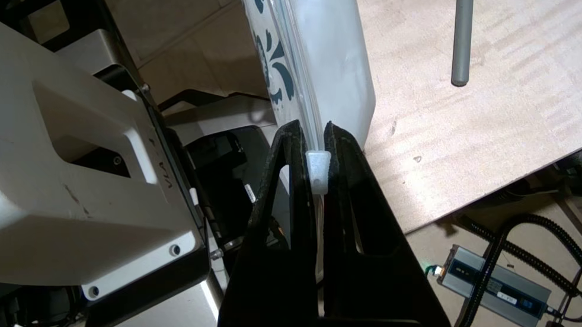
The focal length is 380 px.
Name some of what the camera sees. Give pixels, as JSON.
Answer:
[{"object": "small white zip slider", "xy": [318, 168]}]

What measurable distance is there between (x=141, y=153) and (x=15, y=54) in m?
0.155

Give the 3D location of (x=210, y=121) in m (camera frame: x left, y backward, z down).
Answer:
(0.180, -0.851, -0.095)

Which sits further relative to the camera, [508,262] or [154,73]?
[154,73]

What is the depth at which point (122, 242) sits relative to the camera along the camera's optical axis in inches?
12.29

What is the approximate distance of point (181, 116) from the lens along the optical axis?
871 mm

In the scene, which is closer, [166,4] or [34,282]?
[34,282]

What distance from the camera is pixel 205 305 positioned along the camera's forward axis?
1.216 ft

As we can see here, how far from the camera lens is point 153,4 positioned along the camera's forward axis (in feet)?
3.970

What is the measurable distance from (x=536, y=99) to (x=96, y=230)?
31.0cm

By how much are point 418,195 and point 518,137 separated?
0.077m

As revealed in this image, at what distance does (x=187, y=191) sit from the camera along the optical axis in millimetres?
423

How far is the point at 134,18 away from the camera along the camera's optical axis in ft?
4.002

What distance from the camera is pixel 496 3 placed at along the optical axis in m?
0.276

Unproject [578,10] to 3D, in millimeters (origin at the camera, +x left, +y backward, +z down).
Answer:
(-201, -266, -107)

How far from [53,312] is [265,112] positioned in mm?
545

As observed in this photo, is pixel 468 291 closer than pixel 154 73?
Yes

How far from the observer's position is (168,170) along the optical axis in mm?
411
